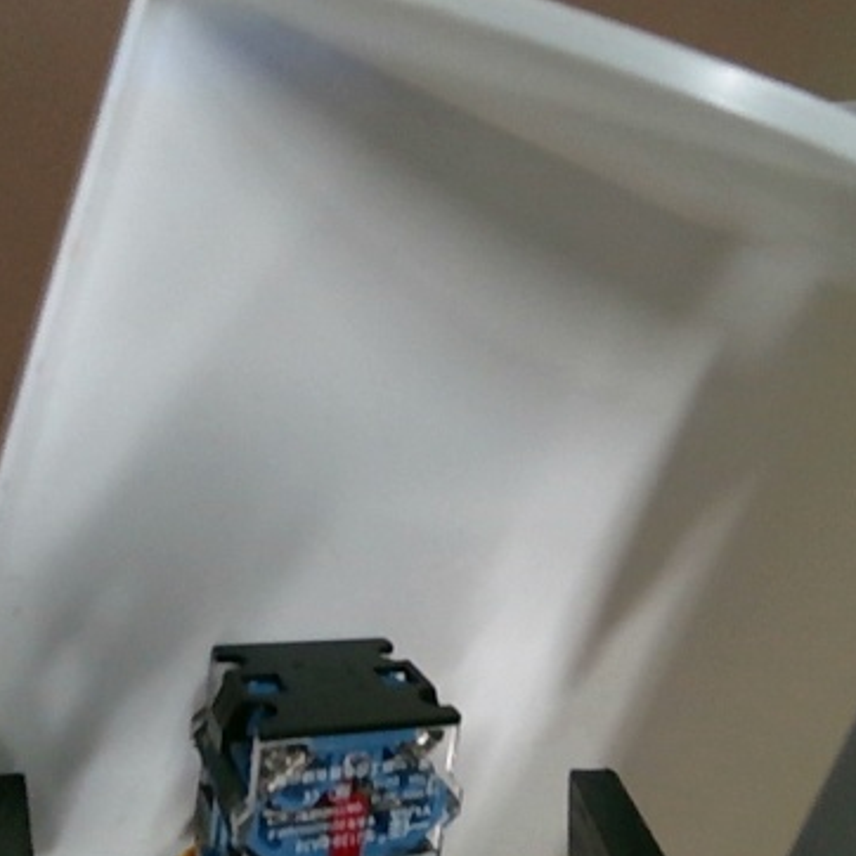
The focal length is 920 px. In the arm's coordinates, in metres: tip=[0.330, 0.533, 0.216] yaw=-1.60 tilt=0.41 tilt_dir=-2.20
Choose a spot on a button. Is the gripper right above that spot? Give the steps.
Button: pixel (327, 802)
Where the gripper would land: (300, 788)
Gap right in the picture ~ -0.002 m
Gap up in the picture ~ 0.017 m
Picture right, in the arm's axes = (cos(yaw), sin(yaw)) = (cos(-1.60), sin(-1.60)) = (-0.029, -1.000)
Picture up, in the arm's axes = (-sin(yaw), cos(yaw)) = (1.000, -0.029)
Move = gap right * picture right + gap up * picture up = -0.002 * (-0.029, -1.000) + 0.017 * (1.000, -0.029) = (0.017, 0.002) m
Target = tip + move = (0.330, 0.533) + (0.017, 0.002) = (0.347, 0.535) m
Length of the move = sqrt(0.017**2 + 0.002**2) = 0.017 m
Lined up (within 0.02 m)? 0.017 < 0.02, so yes
